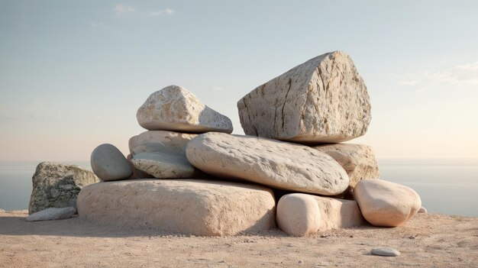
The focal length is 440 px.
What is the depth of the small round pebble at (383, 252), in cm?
497.3
